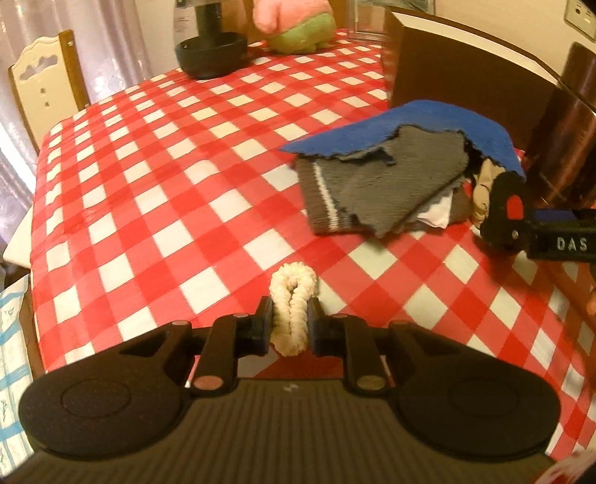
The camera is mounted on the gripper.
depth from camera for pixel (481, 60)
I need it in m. 0.214 m
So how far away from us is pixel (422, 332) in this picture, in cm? 8.2 cm
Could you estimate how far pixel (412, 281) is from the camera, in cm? 18.4 cm
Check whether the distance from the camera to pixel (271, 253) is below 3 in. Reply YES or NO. NO
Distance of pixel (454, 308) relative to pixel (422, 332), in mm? 116 mm
